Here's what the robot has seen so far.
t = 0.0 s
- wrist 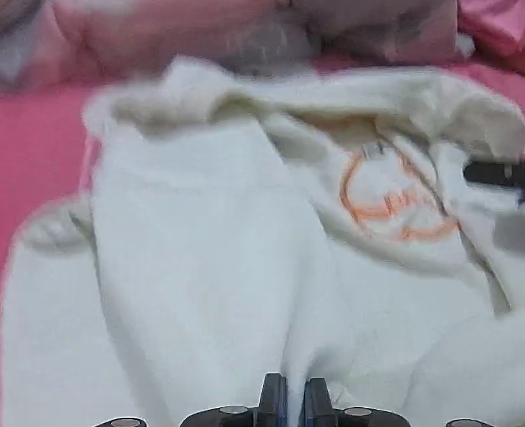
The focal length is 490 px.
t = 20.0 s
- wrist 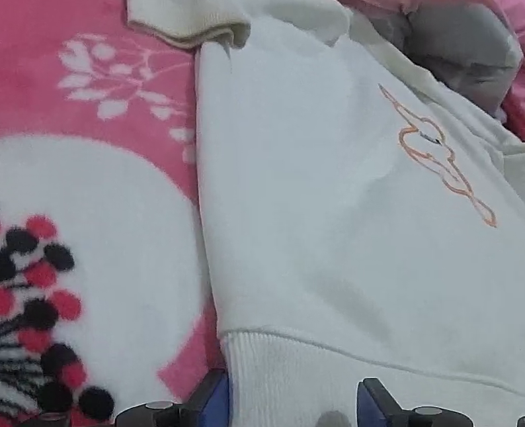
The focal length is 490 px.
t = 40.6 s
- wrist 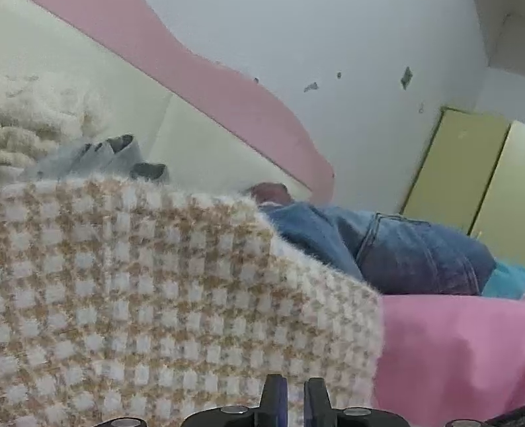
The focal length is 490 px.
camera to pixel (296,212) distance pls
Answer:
Around 38.9 centimetres.
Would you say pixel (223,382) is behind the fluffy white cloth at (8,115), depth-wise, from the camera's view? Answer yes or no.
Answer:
No
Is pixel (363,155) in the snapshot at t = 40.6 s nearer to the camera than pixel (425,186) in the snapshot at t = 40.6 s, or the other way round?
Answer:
Pixel (363,155) in the snapshot at t = 40.6 s is closer.
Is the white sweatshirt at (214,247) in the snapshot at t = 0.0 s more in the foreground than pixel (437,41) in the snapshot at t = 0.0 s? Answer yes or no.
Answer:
Yes
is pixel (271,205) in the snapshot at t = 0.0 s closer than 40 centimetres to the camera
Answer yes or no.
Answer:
Yes
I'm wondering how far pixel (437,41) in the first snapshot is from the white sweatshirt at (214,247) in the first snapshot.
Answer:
39.0 centimetres
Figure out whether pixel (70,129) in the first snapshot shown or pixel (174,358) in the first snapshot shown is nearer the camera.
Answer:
Pixel (174,358) in the first snapshot shown is nearer the lens.
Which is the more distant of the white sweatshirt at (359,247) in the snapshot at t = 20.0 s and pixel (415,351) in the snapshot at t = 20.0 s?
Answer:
The more distant is the white sweatshirt at (359,247) in the snapshot at t = 20.0 s.
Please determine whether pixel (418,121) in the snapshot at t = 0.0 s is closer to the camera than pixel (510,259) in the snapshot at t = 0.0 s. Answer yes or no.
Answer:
No
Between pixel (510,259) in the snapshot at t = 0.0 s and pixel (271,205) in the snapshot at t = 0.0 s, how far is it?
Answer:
Somewhere around 14.5 centimetres.
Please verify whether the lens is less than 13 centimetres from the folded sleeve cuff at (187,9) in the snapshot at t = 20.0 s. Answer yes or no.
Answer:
No
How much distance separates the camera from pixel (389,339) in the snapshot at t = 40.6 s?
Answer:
It's about 34.6 centimetres away.
